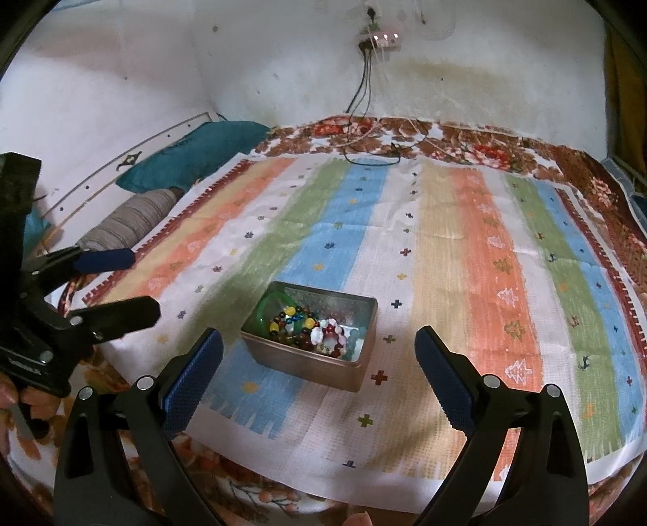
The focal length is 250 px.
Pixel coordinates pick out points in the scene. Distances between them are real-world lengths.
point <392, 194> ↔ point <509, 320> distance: 39.3 centimeters
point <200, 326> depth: 34.1 centimeters
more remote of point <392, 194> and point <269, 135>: point <269, 135>
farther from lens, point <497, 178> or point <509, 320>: point <497, 178>
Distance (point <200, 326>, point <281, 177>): 53.7 centimeters
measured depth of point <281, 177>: 73.0 centimeters
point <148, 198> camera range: 64.9 centimeters
